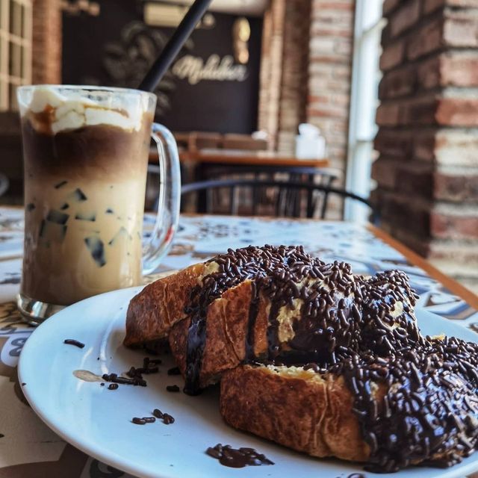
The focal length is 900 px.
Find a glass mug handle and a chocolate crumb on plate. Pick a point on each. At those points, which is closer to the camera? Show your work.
Glass mug handle: pixel (165, 200), depth ~ 57.8 cm
Chocolate crumb on plate: pixel (237, 456), depth ~ 35.2 cm
Depths: 35.2 < 57.8
Closer to the camera: chocolate crumb on plate
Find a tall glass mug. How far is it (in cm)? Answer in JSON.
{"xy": [89, 193], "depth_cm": 50.4}
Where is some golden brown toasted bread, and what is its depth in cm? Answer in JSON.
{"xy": [276, 329], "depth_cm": 38.6}
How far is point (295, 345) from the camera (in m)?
0.388
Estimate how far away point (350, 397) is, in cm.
35.9
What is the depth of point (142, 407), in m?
0.384
